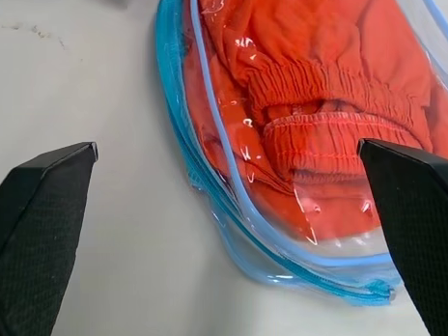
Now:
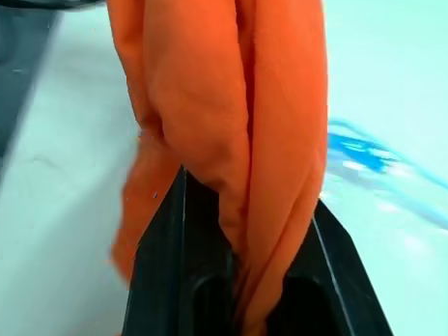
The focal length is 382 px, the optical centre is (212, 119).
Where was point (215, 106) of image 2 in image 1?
moved
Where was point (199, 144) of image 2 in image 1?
moved
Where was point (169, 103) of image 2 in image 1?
moved
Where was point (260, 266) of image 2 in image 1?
moved
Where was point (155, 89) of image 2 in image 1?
moved
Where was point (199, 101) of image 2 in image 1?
moved
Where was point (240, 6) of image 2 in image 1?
moved
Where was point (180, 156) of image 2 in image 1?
on the gripper
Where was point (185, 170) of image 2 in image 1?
on the gripper
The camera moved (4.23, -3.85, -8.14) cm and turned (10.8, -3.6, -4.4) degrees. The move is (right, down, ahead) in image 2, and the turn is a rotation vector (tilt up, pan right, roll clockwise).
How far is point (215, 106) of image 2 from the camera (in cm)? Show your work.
Same point in image 1: it moved, so can't triangulate
Depth ~ 6.0 cm
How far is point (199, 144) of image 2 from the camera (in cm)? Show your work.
Same point in image 1: it moved, so can't triangulate
Depth ~ 6.3 cm
